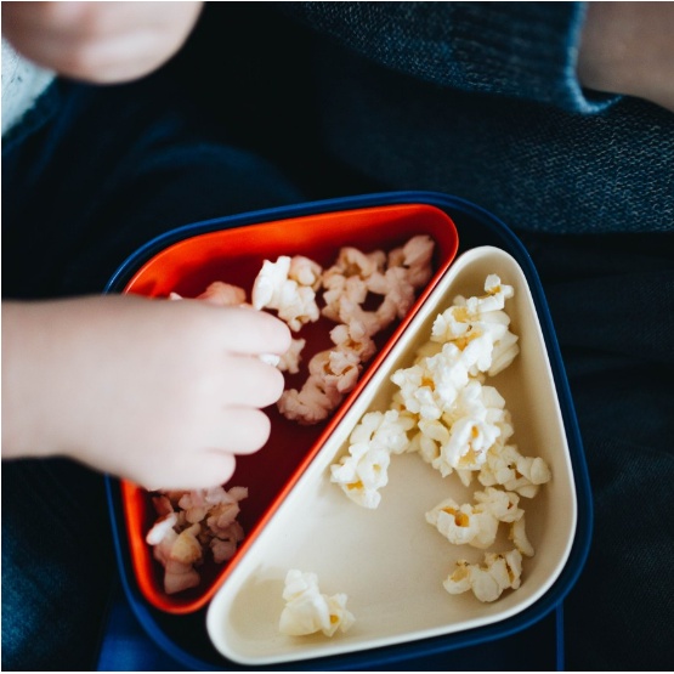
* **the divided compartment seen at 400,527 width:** 8 centimeters
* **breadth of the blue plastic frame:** 14 centimeters
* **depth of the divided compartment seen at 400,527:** 34 centimeters
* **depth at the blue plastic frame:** 32 centimeters
